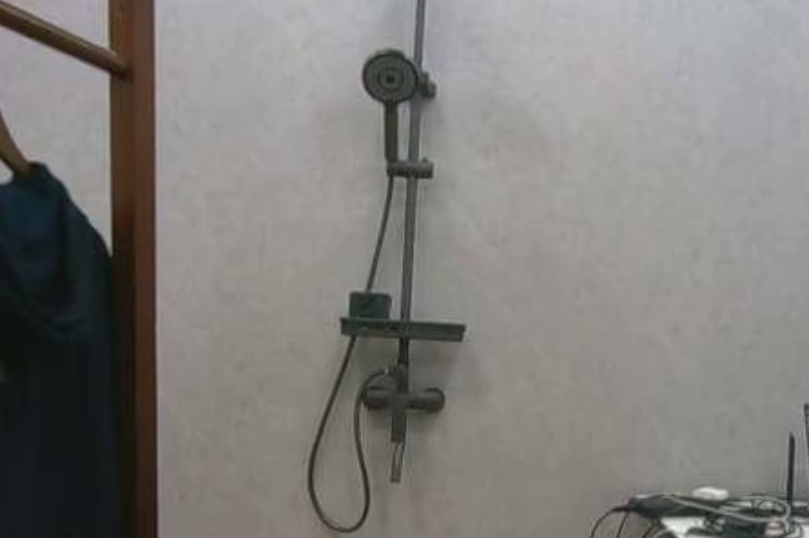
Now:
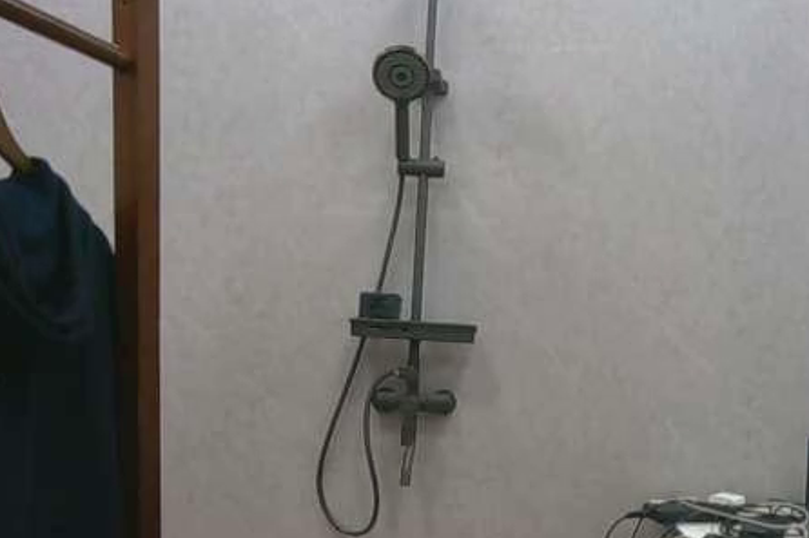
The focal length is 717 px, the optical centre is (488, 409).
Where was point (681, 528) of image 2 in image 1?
[665, 522]
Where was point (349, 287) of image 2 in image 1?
[338, 286]
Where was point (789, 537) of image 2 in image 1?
[771, 530]
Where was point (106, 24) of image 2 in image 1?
[99, 29]
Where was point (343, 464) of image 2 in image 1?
[334, 461]
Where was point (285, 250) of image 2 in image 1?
[276, 250]
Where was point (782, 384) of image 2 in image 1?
[764, 382]
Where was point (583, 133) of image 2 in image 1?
[569, 135]
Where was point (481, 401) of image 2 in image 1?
[470, 399]
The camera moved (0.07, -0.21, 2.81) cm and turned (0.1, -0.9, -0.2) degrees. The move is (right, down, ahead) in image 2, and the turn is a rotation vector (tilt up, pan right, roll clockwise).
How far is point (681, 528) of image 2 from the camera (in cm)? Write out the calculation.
In image 1: (665, 522)
Lens distortion: small
Without the rotation = (665, 522) rotated by (-0.1, 0.9, 0.2) degrees = (677, 524)
Disparity in x = 677 - 681 = -4 px, too small to triangulate
Depth ≈ 144.1 cm
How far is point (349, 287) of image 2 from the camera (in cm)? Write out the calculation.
In image 1: (338, 286)
Lens distortion: small
Without the rotation = (338, 286) rotated by (-0.1, 0.9, 0.2) degrees = (350, 287)
Disparity in x = 350 - 349 = 1 px, too small to triangulate
Depth ≈ 168.4 cm
